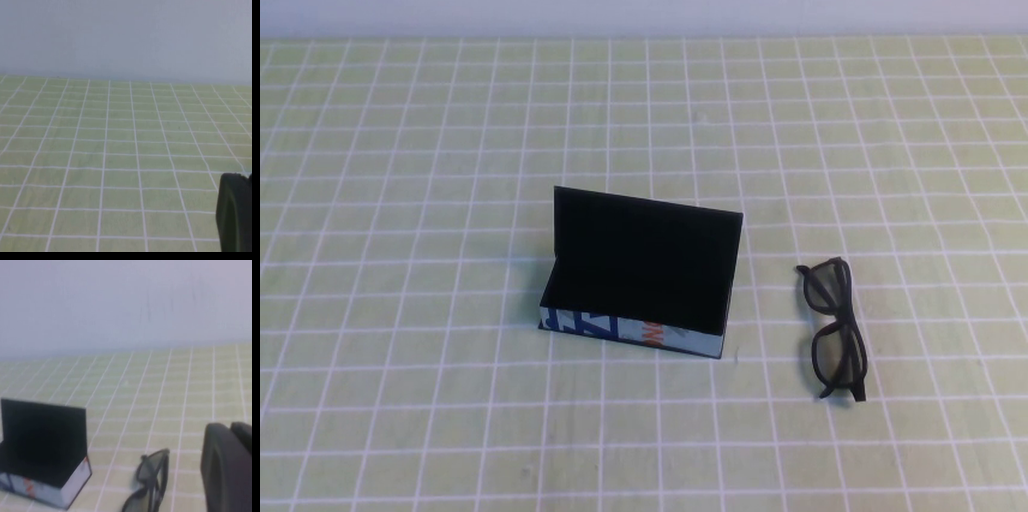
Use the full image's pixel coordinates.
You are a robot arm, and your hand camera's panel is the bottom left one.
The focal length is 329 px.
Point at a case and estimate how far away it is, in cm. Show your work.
Location: (39, 457)
Opposite edges: (25, 496), (55, 404)
Size in the image = sqrt((55 - 25)^2 + (496 - 404)^2) = 97 px
Actual size ≈ 13.9 cm
Depth = focal length * actual size / size in the image = 329 * 13.9 / 97 = 47.1 cm
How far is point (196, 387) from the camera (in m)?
0.65
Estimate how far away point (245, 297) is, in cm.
71.7
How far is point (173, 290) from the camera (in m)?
0.75
